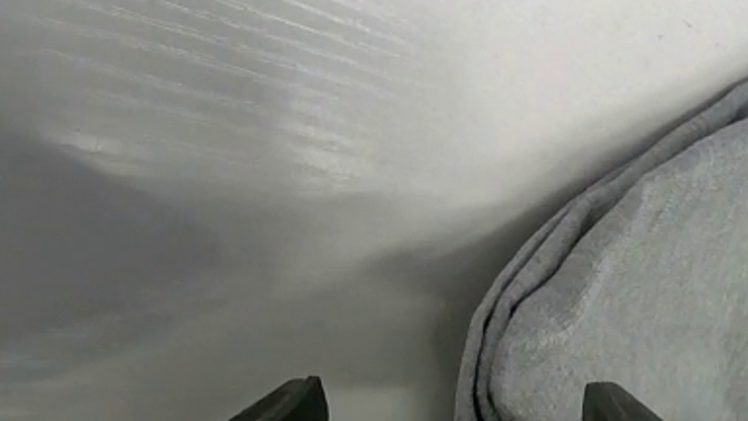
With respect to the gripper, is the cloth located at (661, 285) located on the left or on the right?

right

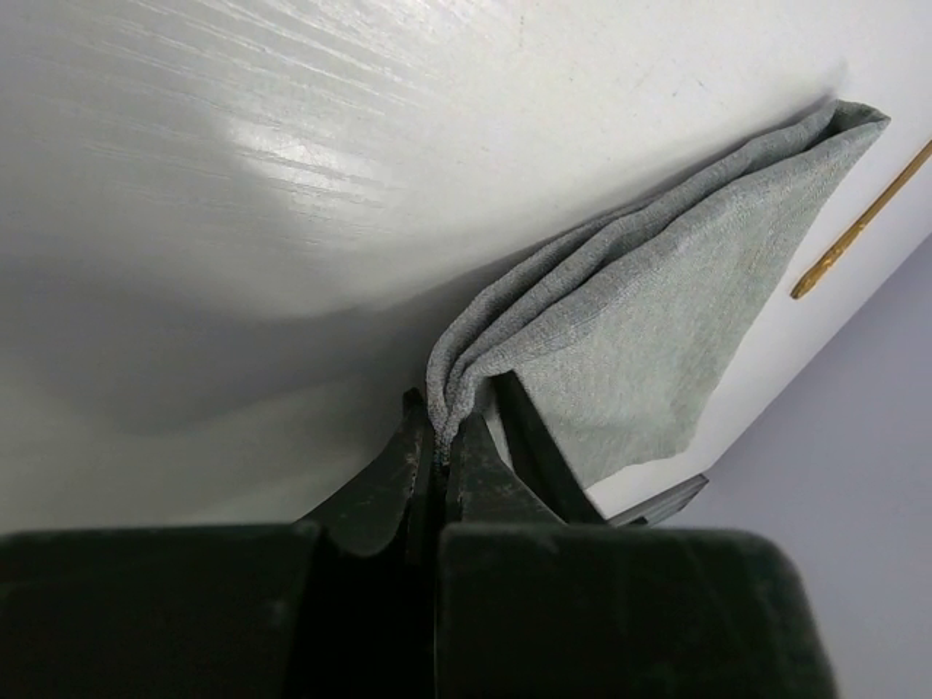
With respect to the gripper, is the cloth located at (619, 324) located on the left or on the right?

right

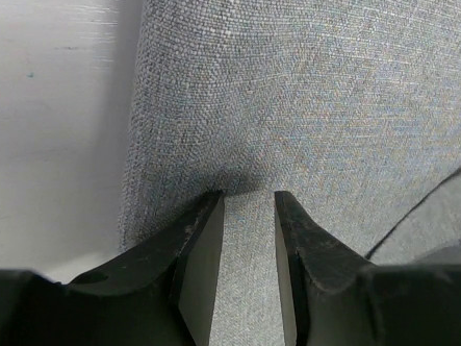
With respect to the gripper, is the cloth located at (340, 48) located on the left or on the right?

right

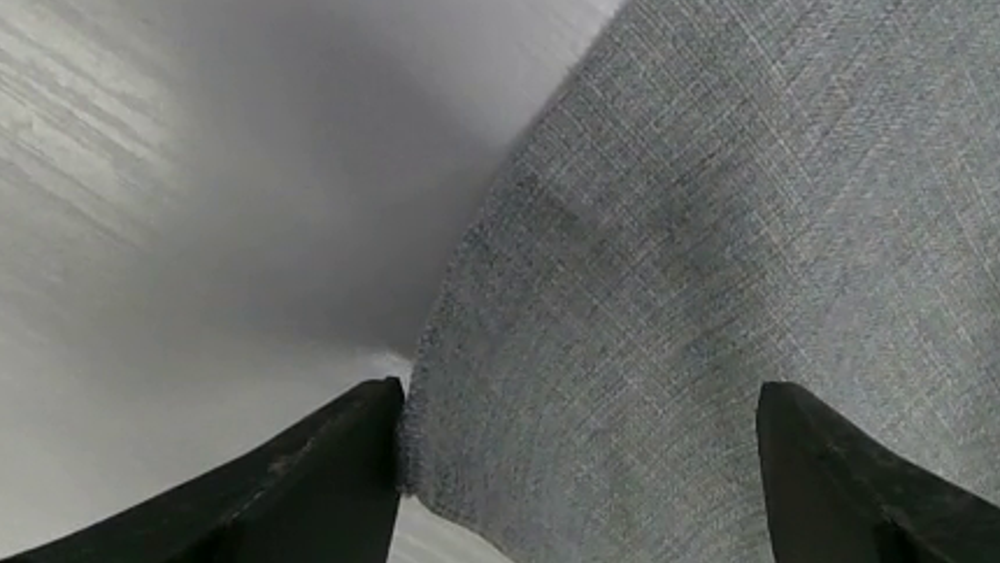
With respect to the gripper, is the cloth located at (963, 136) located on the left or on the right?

right

